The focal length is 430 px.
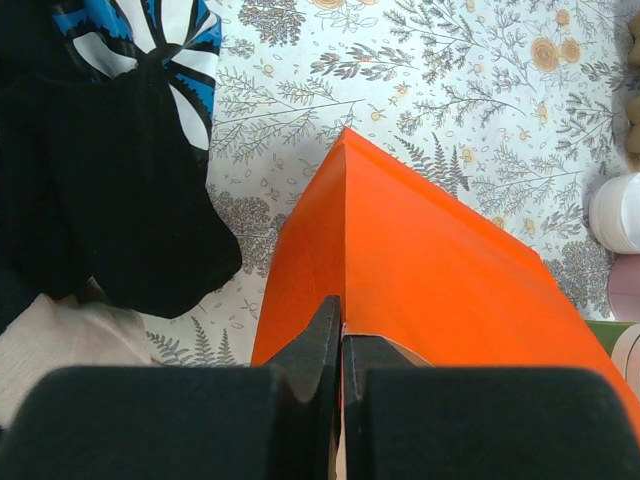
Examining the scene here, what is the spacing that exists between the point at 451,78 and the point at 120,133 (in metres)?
0.326

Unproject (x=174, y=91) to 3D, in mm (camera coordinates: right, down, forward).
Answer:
(-115, -118, 352)

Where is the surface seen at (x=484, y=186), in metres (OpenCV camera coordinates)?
(0.175, -0.057, 0.444)

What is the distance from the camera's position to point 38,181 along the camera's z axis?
26.1cm

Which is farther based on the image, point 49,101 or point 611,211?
point 611,211

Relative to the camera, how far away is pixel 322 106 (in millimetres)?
398

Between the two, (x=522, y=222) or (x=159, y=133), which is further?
(x=522, y=222)

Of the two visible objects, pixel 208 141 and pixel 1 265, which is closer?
pixel 1 265

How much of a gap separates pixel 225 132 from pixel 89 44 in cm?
11.7

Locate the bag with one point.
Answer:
[424, 260]

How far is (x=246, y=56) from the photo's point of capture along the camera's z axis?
14.99 inches

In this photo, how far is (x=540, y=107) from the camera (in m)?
0.468

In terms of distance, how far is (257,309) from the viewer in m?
0.376

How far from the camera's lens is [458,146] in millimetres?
437

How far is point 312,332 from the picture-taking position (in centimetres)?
10.4

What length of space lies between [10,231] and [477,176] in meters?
0.396

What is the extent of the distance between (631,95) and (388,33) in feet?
1.100

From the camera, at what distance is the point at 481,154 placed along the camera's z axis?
0.444 meters
